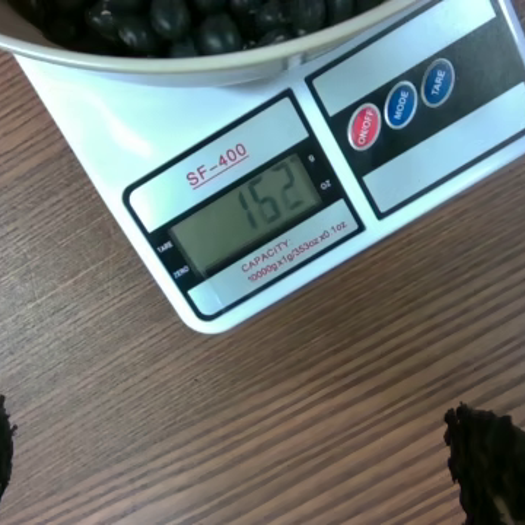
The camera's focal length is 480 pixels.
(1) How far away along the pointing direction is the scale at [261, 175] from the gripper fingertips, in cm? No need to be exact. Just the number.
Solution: 9
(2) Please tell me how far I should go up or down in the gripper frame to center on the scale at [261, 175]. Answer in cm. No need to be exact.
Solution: up by 3
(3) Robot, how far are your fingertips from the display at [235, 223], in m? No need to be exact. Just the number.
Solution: 0.08
